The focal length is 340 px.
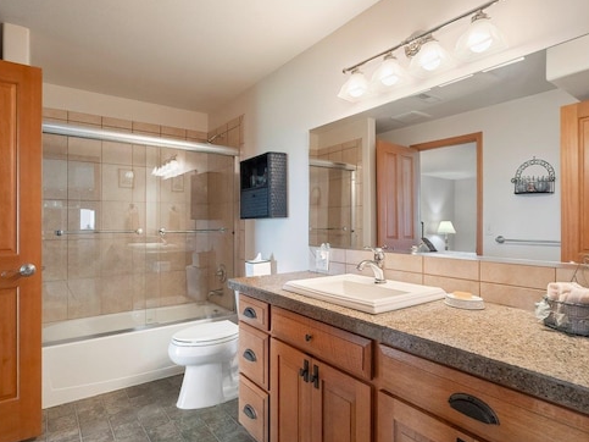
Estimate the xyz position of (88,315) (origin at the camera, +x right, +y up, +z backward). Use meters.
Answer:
(-1.85, -0.84, -3.02)

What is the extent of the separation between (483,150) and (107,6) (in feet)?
6.87

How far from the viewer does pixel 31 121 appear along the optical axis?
187 centimetres

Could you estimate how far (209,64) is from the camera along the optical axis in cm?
253

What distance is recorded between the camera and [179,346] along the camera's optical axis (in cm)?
217

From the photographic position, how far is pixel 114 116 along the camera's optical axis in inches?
127

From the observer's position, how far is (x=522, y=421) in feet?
2.48

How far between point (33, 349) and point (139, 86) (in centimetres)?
219

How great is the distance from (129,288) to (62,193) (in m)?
1.03

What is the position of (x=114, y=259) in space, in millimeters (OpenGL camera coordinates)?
(-1686, -357, -3138)

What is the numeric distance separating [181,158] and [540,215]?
9.55 feet

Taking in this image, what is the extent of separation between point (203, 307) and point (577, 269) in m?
2.99

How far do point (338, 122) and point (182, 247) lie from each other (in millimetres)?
2124

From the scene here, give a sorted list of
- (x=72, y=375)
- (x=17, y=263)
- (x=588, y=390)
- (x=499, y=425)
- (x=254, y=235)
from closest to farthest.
(x=588, y=390)
(x=499, y=425)
(x=17, y=263)
(x=72, y=375)
(x=254, y=235)

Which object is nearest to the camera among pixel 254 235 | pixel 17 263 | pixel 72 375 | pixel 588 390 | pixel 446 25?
pixel 588 390

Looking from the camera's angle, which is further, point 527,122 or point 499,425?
point 527,122

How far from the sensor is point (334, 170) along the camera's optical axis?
6.94ft

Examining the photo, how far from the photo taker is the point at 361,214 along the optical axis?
6.33ft

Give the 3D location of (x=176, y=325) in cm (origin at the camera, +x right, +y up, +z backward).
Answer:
(-98, -86, -279)

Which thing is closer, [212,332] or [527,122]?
[527,122]

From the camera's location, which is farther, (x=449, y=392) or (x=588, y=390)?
(x=449, y=392)

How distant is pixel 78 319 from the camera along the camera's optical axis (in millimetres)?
2967

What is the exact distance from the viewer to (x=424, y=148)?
1646mm
